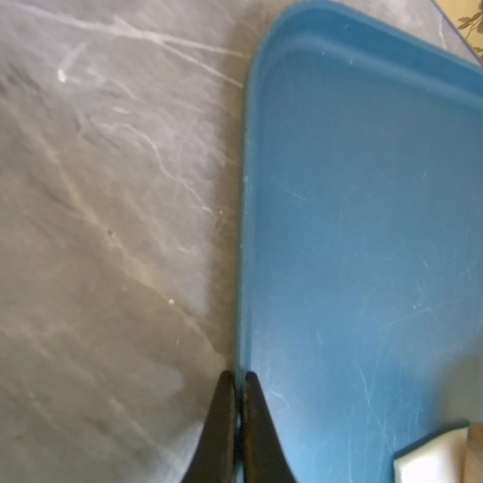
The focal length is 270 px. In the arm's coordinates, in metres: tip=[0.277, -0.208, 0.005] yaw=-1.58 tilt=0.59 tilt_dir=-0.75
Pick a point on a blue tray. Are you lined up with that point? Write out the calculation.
Blue tray: pixel (415, 172)
Where the gripper would land: (232, 384)
Error right in the picture ≈ 0.096 m
Error up in the picture ≈ 0.076 m
Picture right, in the arm's axes = (cos(yaw), sin(yaw)) = (cos(-1.58), sin(-1.58)) = (-0.009, -1.000)
Picture up, in the arm's axes = (-sin(yaw), cos(yaw)) = (1.000, -0.009)
Move = error right · picture right + error up · picture up = 0.096 · (-0.009, -1.000) + 0.076 · (1.000, -0.009) = (0.075, -0.097) m
Goal = tip + move = (0.277, -0.208) + (0.075, -0.097) = (0.352, -0.305) m
Length of the move = √(0.075² + (-0.097)²) = 0.123 m
Lined up (within 0.02 m)? 0.123 ≥ 0.02, so no
